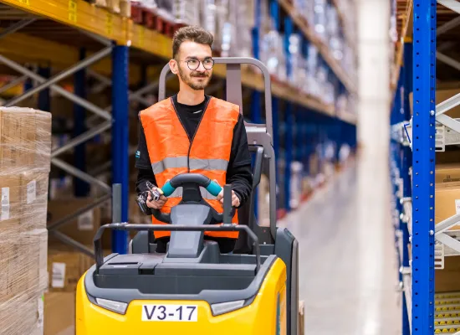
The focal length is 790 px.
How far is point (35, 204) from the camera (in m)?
4.055
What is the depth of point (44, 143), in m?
4.191
